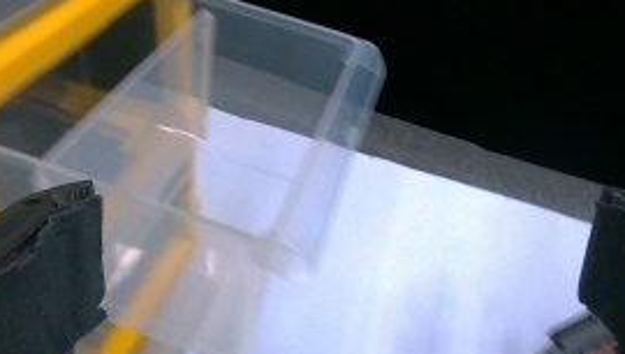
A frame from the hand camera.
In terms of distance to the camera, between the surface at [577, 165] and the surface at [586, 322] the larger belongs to the surface at [577, 165].
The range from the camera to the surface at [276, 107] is 248 mm.
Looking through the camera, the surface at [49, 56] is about 156 mm away.
